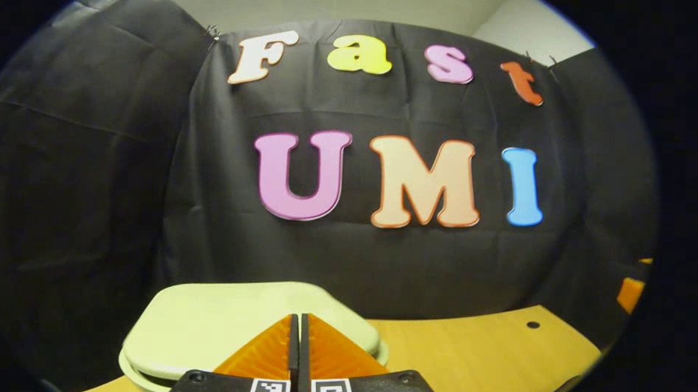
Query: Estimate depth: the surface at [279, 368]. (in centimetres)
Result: 7.4 centimetres, roughly.
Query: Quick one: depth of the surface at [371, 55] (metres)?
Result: It's about 0.737 metres away.
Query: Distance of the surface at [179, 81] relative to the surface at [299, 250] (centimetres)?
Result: I'd say 83.0 centimetres.
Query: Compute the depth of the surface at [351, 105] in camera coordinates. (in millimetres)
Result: It's roughly 710 millimetres from the lens.
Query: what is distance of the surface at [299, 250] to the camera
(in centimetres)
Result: The depth is 67.1 centimetres.
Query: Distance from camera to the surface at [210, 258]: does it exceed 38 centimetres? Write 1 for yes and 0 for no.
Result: 1
